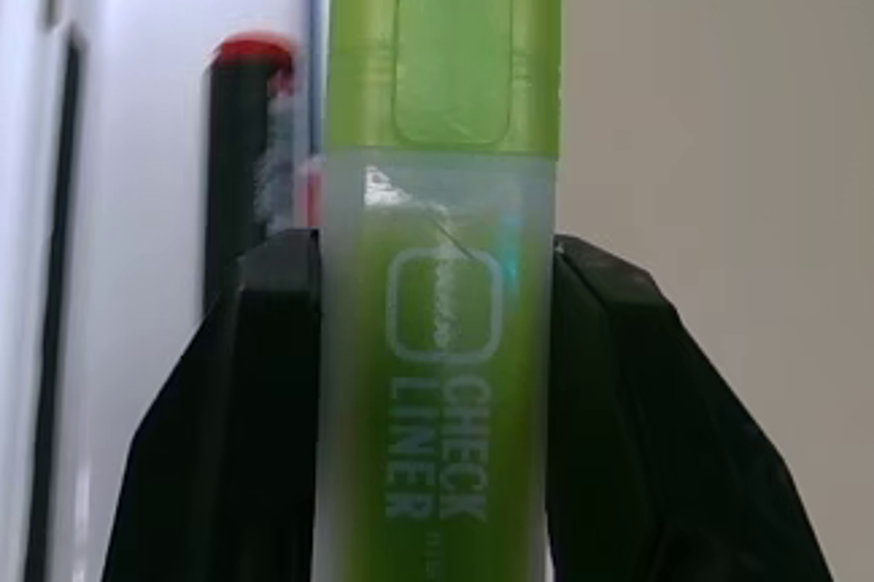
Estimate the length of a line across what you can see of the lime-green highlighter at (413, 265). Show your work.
Real size ~ 2.3 cm
Opposite edges: (322, 263), (551, 270)
Size in pixels = sqrt((551 - 322)**2 + (270 - 263)**2) = 229 px
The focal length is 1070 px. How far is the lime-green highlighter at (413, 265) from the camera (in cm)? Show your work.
Distance from the camera = focal length * real size / size in pixels = 1070 * 2.3 / 229 = 10.7 cm
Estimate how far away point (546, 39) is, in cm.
10.9
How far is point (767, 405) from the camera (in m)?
0.175
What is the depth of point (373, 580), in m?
0.103
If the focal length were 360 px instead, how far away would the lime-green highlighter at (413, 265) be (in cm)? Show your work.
Distance from the camera = focal length * real size / size in pixels = 360 * 2.3 / 229 = 3.6 cm
